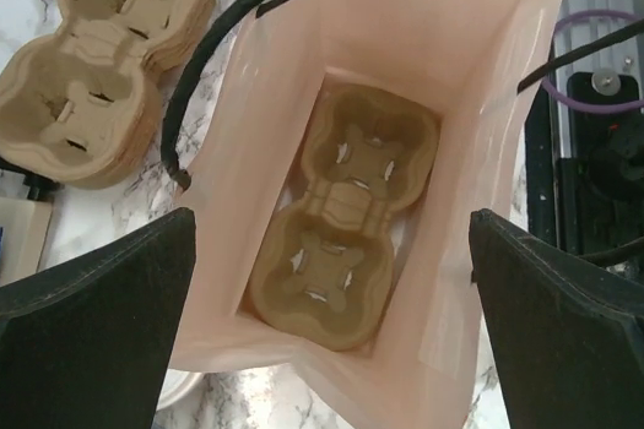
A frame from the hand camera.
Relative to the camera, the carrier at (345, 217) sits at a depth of 38.1cm.
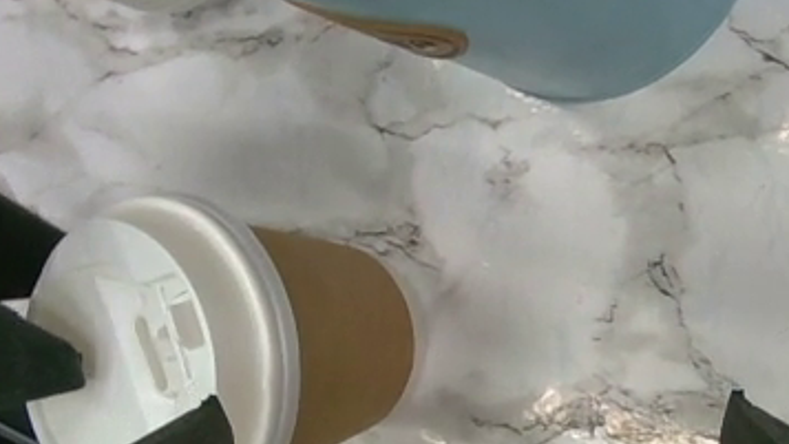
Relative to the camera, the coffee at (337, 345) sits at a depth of 23.5cm.
